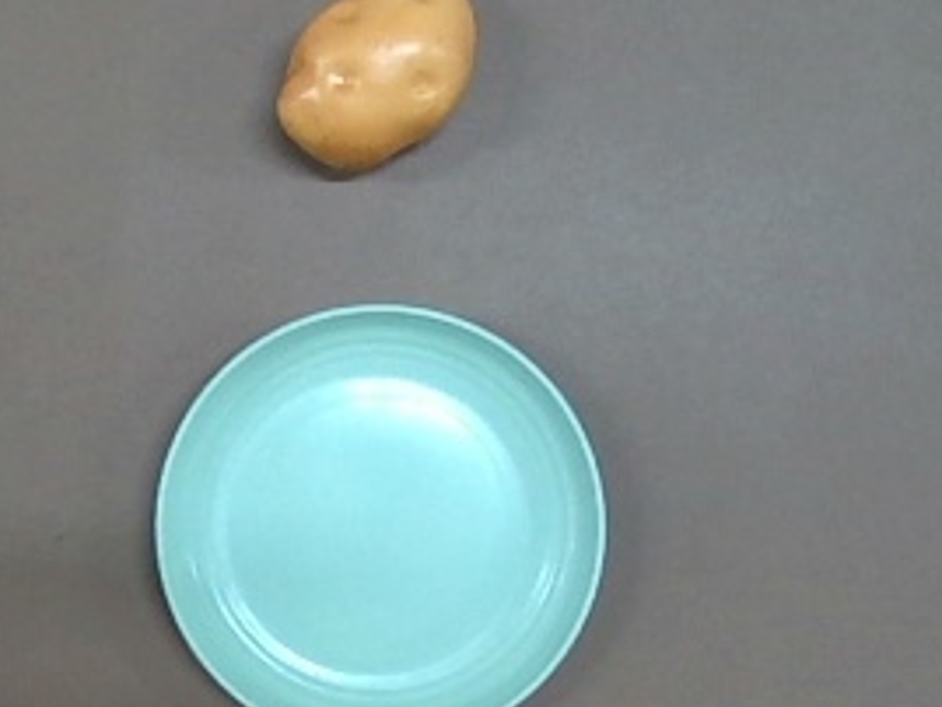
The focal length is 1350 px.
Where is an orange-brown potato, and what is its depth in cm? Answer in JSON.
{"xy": [376, 68], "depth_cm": 54.7}
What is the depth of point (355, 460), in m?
0.612
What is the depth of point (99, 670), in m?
0.637
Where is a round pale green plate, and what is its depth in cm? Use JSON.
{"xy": [376, 526], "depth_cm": 61.6}
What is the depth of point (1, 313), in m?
0.619
